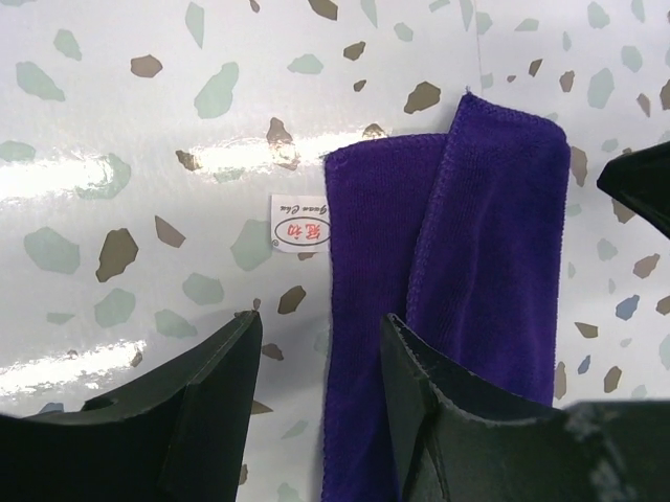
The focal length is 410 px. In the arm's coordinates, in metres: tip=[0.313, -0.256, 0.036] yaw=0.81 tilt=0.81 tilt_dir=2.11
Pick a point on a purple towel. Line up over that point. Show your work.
Purple towel: pixel (447, 222)
Spot straight below the gripper: (305, 308)
Error right in the picture ≈ 0.053 m
Error up in the picture ≈ 0.036 m
Picture right, in the arm's axes = (cos(yaw), sin(yaw)) = (cos(0.81), sin(0.81)) = (0.689, 0.724)
Picture up, in the arm's axes = (-sin(yaw), cos(yaw)) = (-0.724, 0.689)
Move = error right * picture right + error up * picture up = 0.053 * (0.689, 0.724) + 0.036 * (-0.724, 0.689) = (0.010, 0.063) m
New position = tip + move = (0.313, -0.256) + (0.010, 0.063) = (0.323, -0.193) m
Distance to move = sqrt(0.010^2 + 0.063^2) = 0.064 m
Already lined up (within 0.02 m)? 0.064 >= 0.02, so no
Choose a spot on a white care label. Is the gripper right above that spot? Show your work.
White care label: pixel (298, 217)
Spot straight below the gripper: (305, 308)
Error right in the picture ≈ -0.003 m
Error up in the picture ≈ 0.038 m
Picture right, in the arm's axes = (cos(yaw), sin(yaw)) = (cos(0.81), sin(0.81)) = (0.689, 0.724)
Picture up, in the arm's axes = (-sin(yaw), cos(yaw)) = (-0.724, 0.689)
Move = error right * picture right + error up * picture up = -0.003 * (0.689, 0.724) + 0.038 * (-0.724, 0.689) = (-0.030, 0.024) m
New position = tip + move = (0.313, -0.256) + (-0.030, 0.024) = (0.283, -0.232) m
Distance to move = sqrt((-0.030)^2 + 0.024^2) = 0.038 m
Lined up (within 0.02 m)? 0.038 >= 0.02, so no
